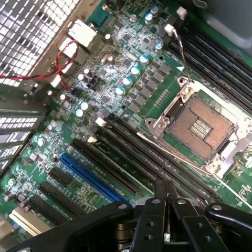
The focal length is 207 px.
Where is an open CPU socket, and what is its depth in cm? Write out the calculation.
Location: (199, 126)
Edges: (176, 154), (218, 96)
Size in pixels = √((218 - 176)² + (154 - 96)²) = 72 px
Physical size ≈ 7.6 cm
Depth = focal length × physical size / size in pixels = 207 × 7.6 / 72 = 21.8 cm
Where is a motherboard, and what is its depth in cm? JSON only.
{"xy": [138, 99], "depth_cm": 21.7}
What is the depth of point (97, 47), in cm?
21.6
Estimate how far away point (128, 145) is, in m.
0.224
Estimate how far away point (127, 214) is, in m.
0.100
